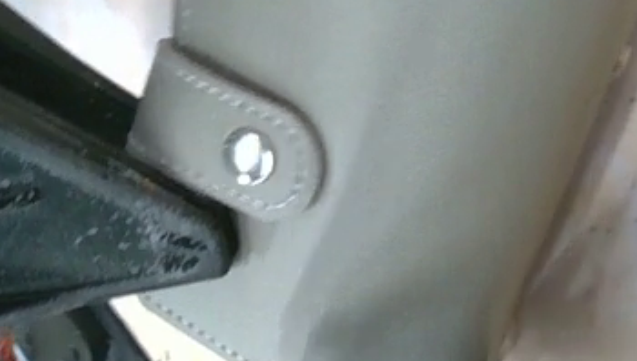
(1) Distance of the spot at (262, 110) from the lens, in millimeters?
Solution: 134 mm
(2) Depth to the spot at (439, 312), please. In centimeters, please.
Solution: 13 cm
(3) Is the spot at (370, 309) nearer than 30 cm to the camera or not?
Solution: Yes
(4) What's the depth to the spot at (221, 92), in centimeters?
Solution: 14 cm
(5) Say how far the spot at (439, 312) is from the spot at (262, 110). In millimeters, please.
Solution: 45 mm
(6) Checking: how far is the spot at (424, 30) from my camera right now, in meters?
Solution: 0.12 m
